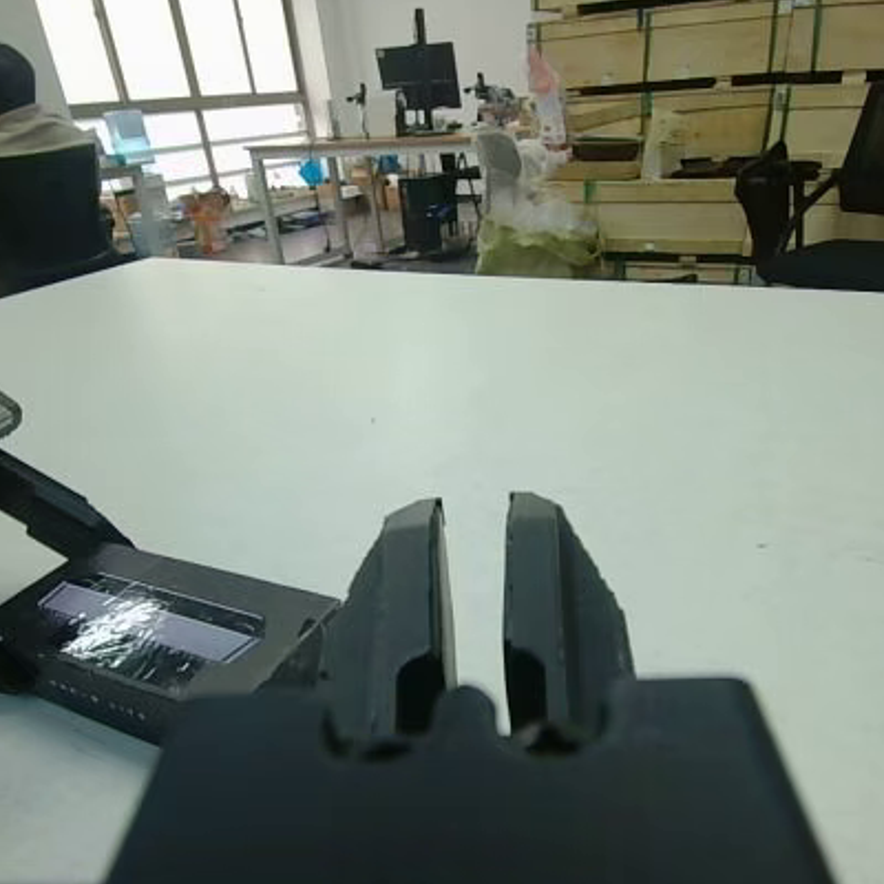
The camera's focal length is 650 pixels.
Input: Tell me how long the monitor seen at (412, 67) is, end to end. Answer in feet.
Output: Around 1.2 feet
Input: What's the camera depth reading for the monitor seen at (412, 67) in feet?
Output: Around 10.4 feet
